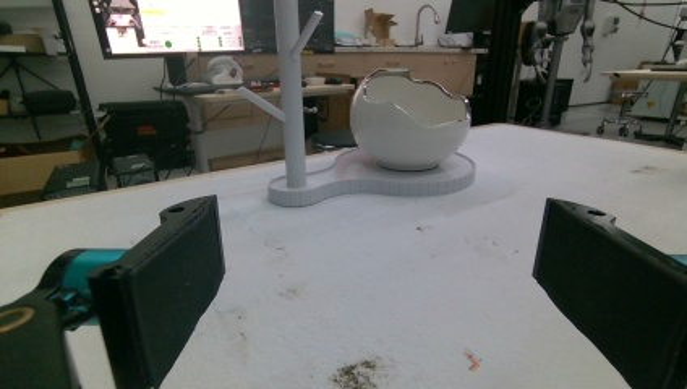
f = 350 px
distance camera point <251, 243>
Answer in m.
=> 0.277 m
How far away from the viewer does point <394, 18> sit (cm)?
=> 297.2 cm
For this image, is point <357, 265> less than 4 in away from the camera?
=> Nope
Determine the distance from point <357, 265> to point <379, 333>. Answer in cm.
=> 6.6 cm
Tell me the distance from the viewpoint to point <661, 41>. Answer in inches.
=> 138.1 in
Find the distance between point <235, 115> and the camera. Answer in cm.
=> 198.5 cm
